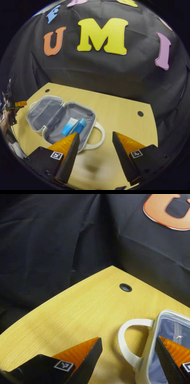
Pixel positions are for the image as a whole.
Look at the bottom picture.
Between point (97, 233) and the handle at (122, 340), the distance is 0.547 m.
The distance from point (113, 294) to point (89, 349) is 0.273 m.
The range from the camera to the handle at (122, 340) is 0.181 m.
The distance between the lens and point (81, 349) is 0.109 m.
Measured from the camera, point (138, 244) is 0.438 m away.
The image puts point (114, 238) at a depth of 0.490 m.
Looking through the camera, point (88, 266) is about 0.625 m away.
